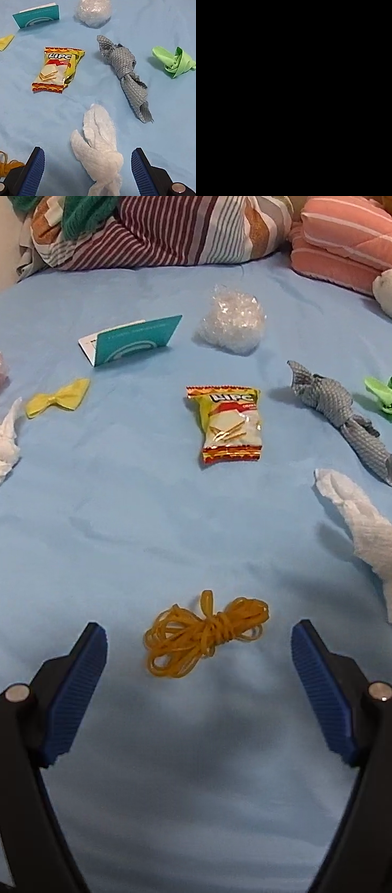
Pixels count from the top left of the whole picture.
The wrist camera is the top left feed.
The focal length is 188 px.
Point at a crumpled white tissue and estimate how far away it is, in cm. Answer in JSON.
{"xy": [100, 153], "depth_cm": 18.9}
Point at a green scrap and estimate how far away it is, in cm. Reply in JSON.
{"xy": [175, 61], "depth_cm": 25.2}
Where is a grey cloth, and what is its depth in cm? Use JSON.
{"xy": [126, 73], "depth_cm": 24.9}
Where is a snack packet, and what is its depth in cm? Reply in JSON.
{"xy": [57, 69], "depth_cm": 26.1}
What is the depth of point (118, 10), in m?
0.366
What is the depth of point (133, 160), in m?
0.118
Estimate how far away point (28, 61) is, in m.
0.310
